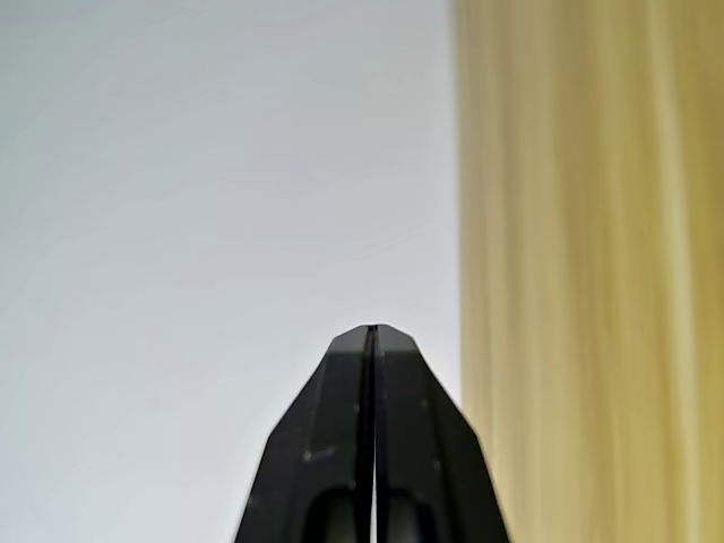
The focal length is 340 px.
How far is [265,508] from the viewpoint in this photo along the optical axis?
0.053 meters

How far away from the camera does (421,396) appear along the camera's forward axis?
0.216 ft

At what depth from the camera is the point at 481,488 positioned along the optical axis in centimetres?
5.4

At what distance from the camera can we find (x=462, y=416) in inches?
2.58

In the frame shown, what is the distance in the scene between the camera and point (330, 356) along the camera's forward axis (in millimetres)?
77
